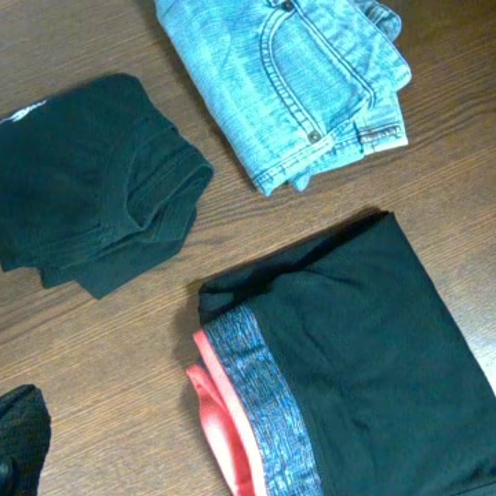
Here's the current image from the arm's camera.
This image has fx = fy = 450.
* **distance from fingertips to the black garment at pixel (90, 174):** 28.7 cm
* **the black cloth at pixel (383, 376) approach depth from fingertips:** 18.9 cm
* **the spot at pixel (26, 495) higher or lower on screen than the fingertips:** lower
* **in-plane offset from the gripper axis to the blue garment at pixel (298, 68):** 2.9 cm right and 5.3 cm up
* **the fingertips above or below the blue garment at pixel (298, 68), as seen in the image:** below
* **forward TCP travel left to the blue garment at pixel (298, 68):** 30.5 cm
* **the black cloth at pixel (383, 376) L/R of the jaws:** right
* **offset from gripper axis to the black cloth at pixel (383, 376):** 9.1 cm right and 15.3 cm down
